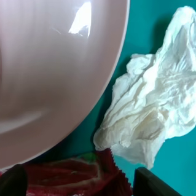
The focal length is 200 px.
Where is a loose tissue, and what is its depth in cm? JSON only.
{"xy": [161, 104], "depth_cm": 11.3}
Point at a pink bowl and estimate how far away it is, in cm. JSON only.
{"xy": [44, 73], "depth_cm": 12.0}
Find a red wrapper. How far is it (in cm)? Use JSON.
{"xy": [67, 177], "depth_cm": 11.0}
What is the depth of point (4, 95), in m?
0.123
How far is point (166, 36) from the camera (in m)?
0.109
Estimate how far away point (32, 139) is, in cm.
12.0
